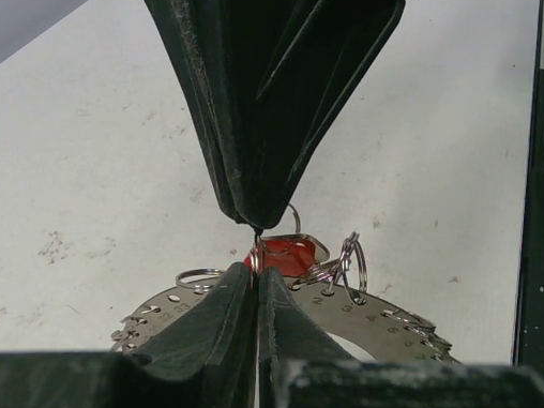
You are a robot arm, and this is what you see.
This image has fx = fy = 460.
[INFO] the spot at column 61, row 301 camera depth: 34.4 cm
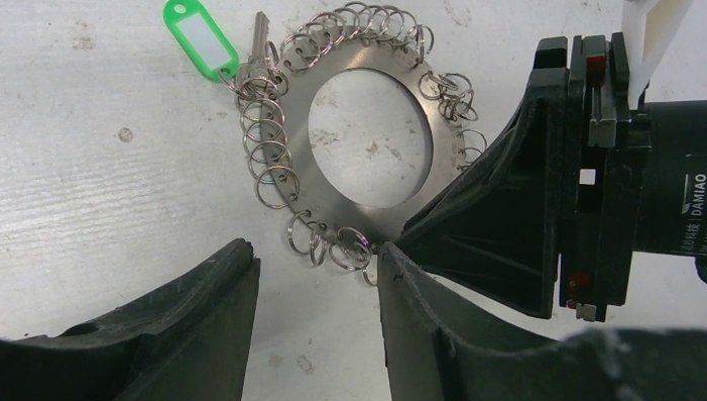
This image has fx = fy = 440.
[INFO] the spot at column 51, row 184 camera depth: 18.2 cm
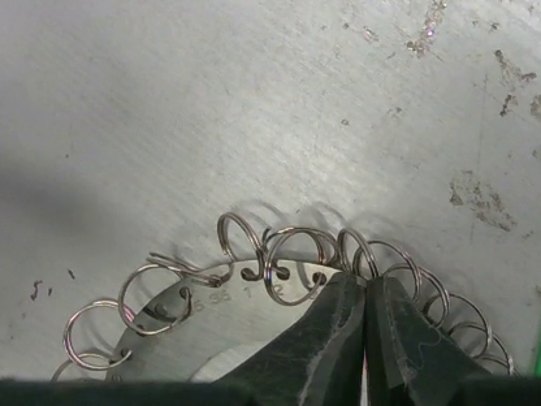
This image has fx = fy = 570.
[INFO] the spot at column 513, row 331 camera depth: 15.9 cm
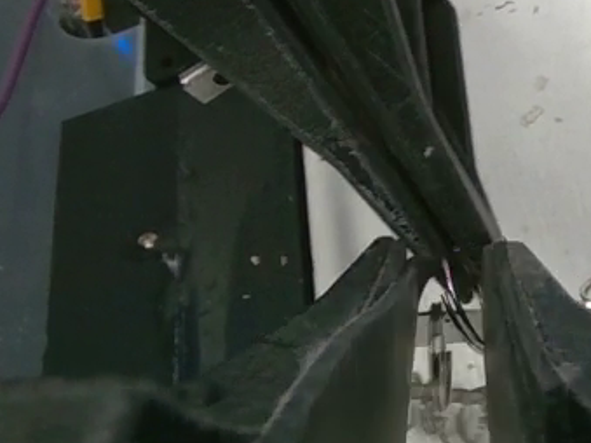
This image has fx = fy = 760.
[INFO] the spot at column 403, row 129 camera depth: 14.5 cm
